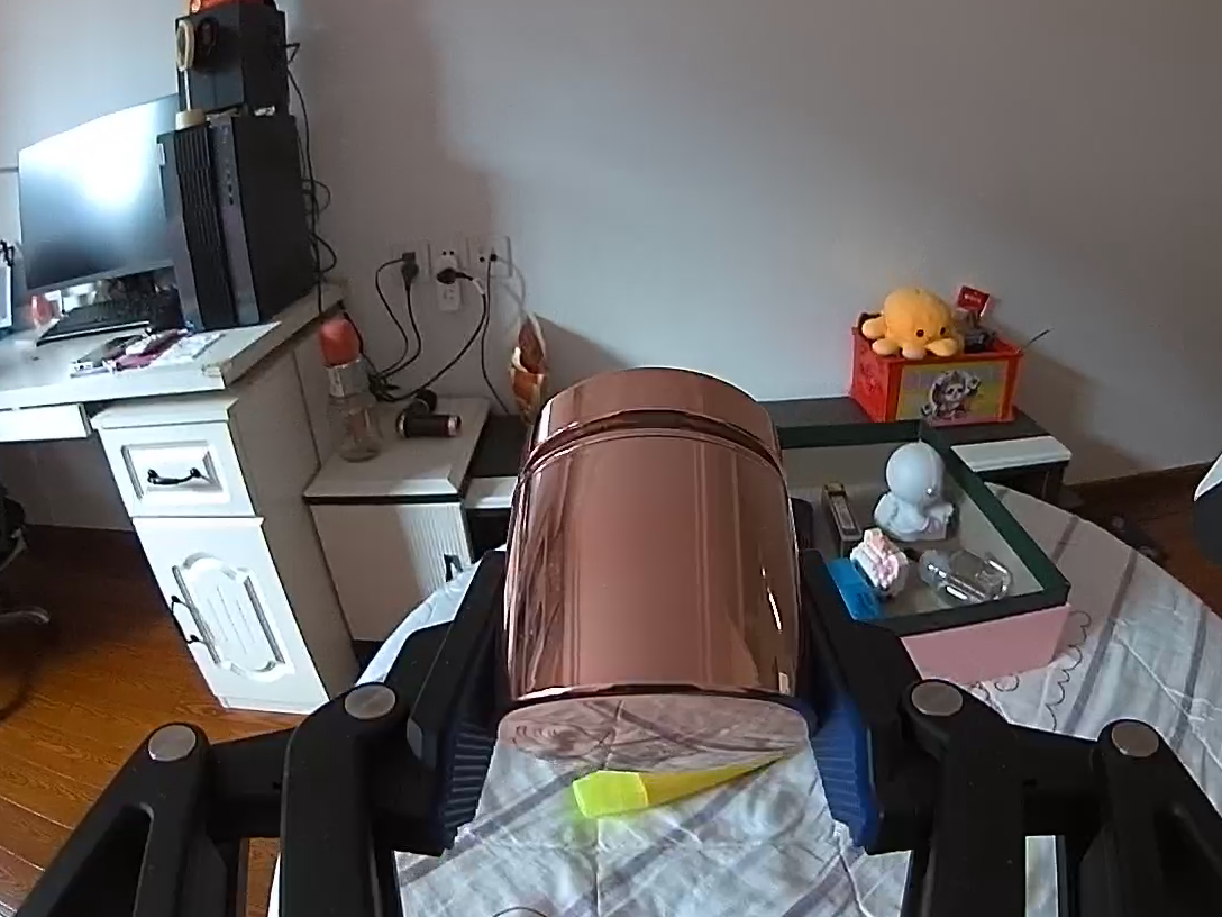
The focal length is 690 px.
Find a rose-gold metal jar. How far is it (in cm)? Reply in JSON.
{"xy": [651, 570], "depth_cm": 8.6}
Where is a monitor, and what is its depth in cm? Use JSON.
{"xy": [90, 184], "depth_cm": 110.5}
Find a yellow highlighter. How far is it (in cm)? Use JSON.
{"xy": [608, 792], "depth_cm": 27.8}
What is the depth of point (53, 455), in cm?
148.7
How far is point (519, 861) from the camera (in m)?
0.25
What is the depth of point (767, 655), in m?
0.08
